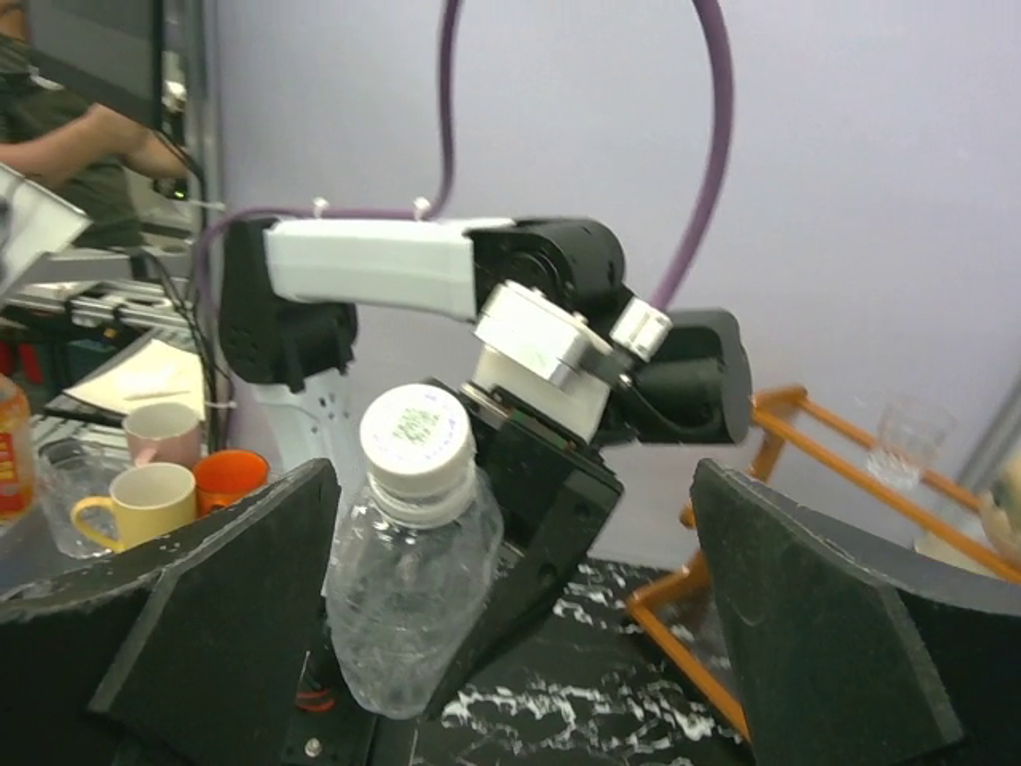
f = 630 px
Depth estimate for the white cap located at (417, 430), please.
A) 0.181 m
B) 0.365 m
A) 0.181 m
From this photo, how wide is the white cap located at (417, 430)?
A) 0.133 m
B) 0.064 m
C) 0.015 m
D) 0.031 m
D) 0.031 m
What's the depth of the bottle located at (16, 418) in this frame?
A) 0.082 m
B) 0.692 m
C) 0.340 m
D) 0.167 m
B) 0.692 m
